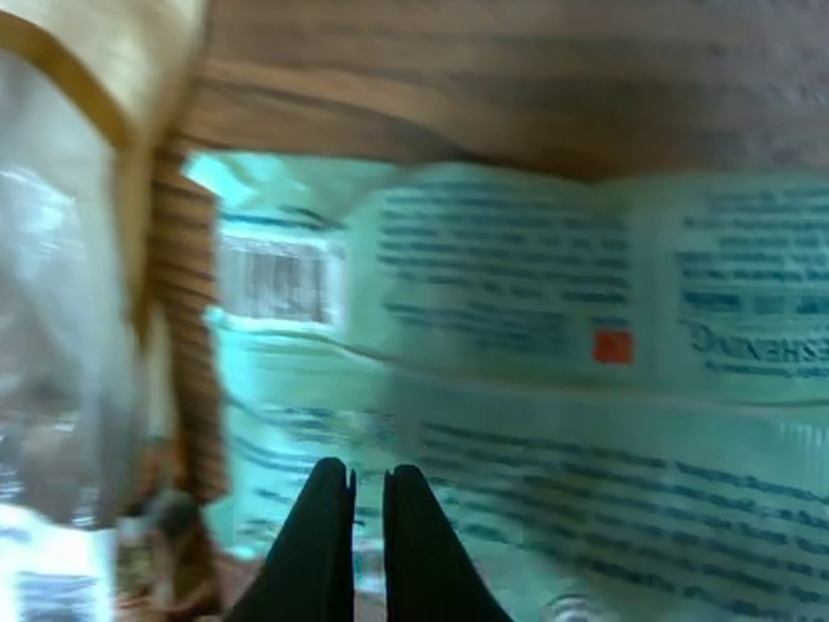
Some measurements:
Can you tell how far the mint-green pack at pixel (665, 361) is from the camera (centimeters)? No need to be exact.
11cm.
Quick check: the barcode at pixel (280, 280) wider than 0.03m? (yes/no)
No.
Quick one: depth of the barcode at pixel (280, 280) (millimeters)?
132mm.
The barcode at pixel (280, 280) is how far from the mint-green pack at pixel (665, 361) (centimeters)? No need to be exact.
7cm.
